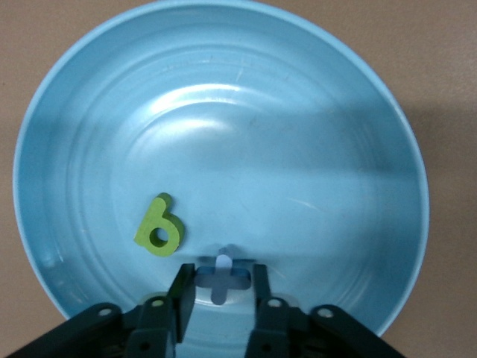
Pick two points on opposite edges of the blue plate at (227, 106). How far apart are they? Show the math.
True size ≈ 18.5 cm
Edges: (16, 150), (424, 173)
Apparent size = √((424 − 16)² + (173 − 150)²) = 409 px
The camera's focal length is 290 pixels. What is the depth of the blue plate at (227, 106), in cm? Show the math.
Depth = focal length × true size ÷ apparent size = 290 × 18.5 ÷ 409 = 13.1 cm
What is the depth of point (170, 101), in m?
0.15
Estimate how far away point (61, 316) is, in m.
0.20
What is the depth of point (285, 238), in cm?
15.6
